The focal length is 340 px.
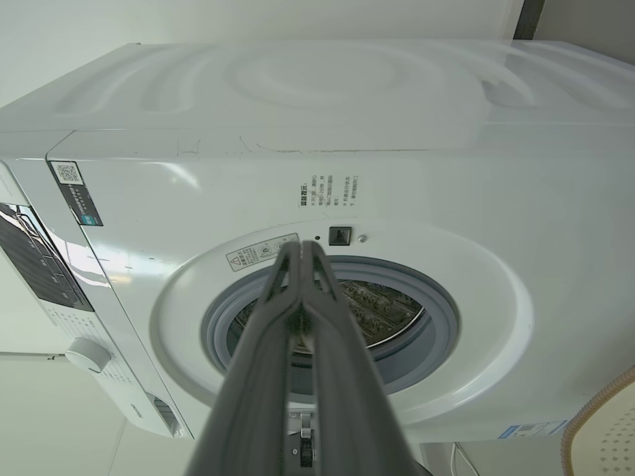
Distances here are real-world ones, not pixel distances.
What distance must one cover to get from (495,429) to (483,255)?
1.519 feet

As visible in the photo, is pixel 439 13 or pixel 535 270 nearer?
pixel 535 270

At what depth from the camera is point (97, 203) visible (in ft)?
0.941

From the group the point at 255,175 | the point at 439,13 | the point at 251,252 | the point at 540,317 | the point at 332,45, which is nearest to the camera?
the point at 255,175

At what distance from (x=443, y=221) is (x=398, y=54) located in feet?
1.241

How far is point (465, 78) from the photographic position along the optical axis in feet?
1.434

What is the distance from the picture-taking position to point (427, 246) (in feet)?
1.176

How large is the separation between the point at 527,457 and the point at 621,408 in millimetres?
507

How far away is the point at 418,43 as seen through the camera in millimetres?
641

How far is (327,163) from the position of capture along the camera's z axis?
27.0cm

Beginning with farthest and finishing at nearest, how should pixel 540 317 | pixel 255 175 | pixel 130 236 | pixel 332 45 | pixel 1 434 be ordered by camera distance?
pixel 1 434 > pixel 332 45 > pixel 540 317 > pixel 130 236 > pixel 255 175

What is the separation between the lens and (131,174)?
0.883 ft

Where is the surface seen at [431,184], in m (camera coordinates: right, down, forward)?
(0.095, -0.045, 0.287)

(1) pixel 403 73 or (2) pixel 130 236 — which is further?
(1) pixel 403 73

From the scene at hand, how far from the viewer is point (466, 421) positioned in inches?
23.96

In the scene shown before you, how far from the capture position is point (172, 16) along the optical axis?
0.697 m

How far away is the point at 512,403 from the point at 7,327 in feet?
5.586

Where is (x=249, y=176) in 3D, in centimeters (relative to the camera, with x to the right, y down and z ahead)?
(-5.6, -5.1, 27.4)

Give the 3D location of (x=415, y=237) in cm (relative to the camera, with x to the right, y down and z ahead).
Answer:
(9.9, -0.1, 34.9)

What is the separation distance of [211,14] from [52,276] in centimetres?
63.9

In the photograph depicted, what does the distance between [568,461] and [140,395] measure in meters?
0.648

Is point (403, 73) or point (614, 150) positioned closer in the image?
point (614, 150)

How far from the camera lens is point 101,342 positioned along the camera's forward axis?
0.434 m
